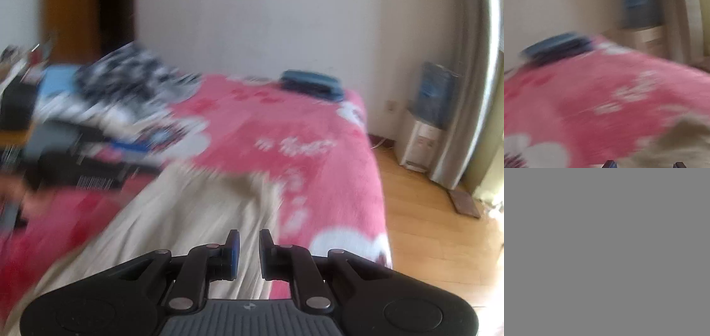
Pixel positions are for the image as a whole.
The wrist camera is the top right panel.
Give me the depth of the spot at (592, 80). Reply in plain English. It's about 44 cm away.
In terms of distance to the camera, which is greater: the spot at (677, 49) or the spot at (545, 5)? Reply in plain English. Probably the spot at (677, 49).
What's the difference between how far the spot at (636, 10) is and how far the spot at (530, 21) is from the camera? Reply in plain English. The spot at (636, 10) is farther by 26 cm.
